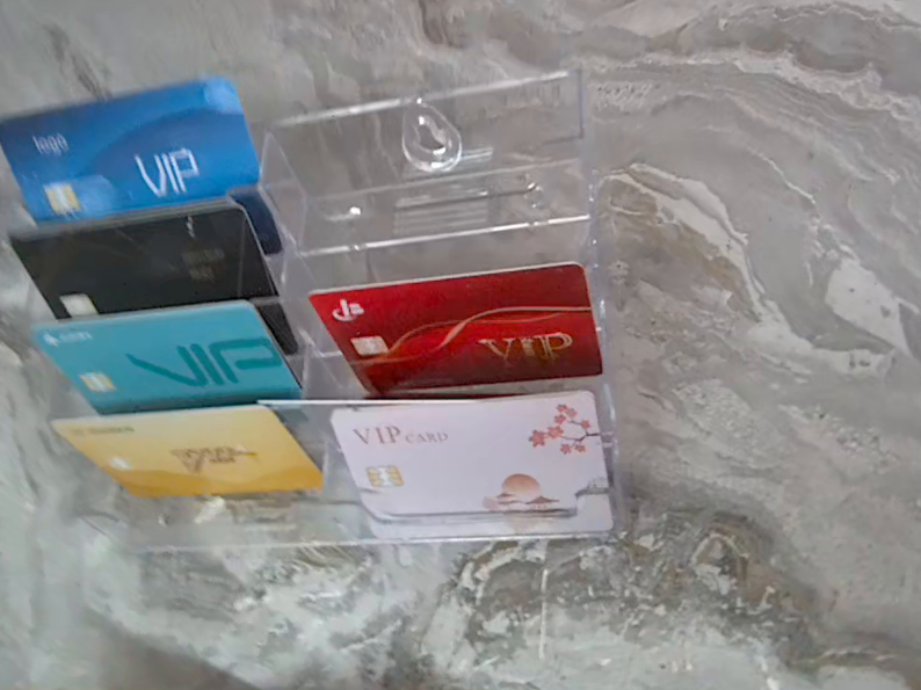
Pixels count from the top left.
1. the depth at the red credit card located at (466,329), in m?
around 0.242 m
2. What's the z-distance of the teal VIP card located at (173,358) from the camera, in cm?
around 26.7 cm
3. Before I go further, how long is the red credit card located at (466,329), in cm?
around 8.2 cm
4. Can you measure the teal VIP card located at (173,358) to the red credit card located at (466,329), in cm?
around 10.4 cm
